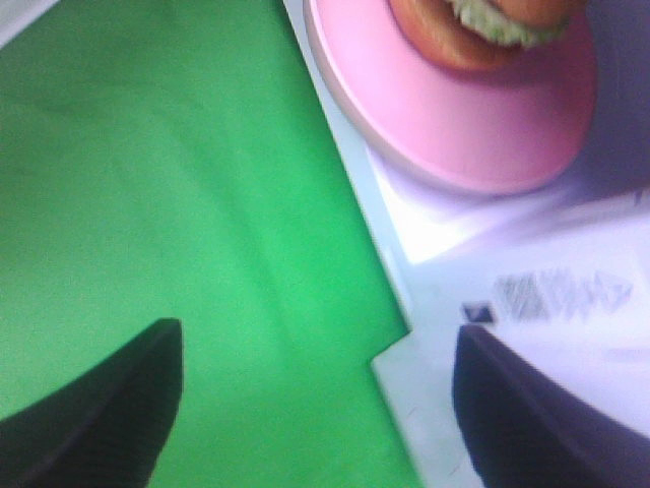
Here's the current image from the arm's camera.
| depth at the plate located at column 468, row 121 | 30.4 cm |
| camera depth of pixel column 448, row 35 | 28.6 cm |
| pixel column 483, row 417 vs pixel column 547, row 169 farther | pixel column 547, row 169 |
